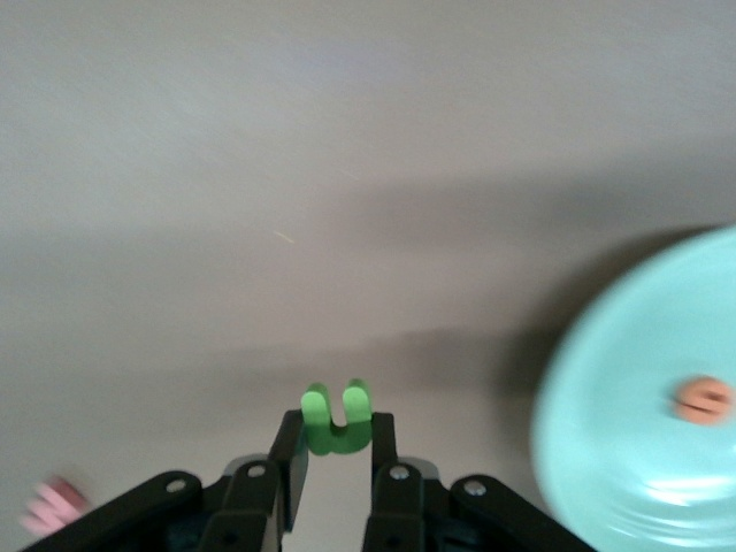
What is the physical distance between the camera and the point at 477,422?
0.240m

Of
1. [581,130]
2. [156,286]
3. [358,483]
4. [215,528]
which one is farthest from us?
[358,483]

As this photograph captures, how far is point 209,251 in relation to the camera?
22.0 cm

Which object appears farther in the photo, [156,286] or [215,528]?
[156,286]

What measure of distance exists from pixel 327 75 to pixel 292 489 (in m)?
0.167

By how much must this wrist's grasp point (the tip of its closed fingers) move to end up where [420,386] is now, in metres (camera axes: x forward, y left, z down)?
(0.072, -0.037, -0.002)

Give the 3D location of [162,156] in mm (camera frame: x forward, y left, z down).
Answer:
(209, 98, -57)

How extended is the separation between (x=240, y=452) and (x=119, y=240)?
13.2cm

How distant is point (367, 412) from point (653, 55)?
0.192m

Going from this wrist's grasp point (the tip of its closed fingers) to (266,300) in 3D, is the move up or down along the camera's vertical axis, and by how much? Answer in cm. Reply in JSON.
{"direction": "up", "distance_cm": 4.8}

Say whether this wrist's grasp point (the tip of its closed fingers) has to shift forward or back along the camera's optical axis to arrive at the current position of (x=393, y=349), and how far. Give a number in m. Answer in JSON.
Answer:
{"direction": "forward", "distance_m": 0.067}

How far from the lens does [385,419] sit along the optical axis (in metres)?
0.151

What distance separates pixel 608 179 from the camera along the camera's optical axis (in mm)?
205

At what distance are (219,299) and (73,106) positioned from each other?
0.111m

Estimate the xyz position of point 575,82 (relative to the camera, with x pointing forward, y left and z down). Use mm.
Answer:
(195, -90, -86)

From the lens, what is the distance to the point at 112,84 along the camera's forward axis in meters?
0.201

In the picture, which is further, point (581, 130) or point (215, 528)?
point (581, 130)

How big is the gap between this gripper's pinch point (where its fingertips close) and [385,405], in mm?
79

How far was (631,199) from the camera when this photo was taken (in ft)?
0.677

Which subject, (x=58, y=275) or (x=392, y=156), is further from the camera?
(x=58, y=275)

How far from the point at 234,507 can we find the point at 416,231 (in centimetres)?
14.5

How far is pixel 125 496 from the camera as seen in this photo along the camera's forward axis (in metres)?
0.106

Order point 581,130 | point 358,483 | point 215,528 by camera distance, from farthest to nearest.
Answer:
point 358,483 > point 581,130 > point 215,528

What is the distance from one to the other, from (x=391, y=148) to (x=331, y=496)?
7.70 inches

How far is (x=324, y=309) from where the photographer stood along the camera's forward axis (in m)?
0.226

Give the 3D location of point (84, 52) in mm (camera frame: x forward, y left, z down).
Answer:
(198, 129, -102)

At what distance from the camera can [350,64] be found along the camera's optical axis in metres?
0.196
